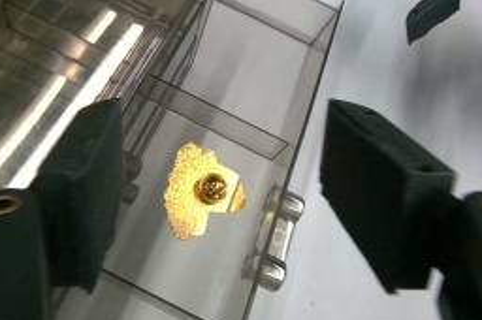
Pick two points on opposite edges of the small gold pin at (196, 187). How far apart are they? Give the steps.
Physical size ≈ 2.8 cm
Edges: (166, 208), (225, 168)
Size in the image = √((225 − 166)² + (208 − 168)²) = 71 px
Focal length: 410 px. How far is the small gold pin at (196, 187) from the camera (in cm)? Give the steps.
Distance from the camera = focal length × physical size / size in the image = 410 × 2.8 / 71 = 16.2 cm
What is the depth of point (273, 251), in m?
0.14
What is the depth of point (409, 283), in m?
0.08
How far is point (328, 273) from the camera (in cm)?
22.9
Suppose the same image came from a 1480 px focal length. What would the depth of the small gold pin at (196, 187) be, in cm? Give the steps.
Distance from the camera = focal length × physical size / size in the image = 1480 × 2.8 / 71 = 58.4 cm
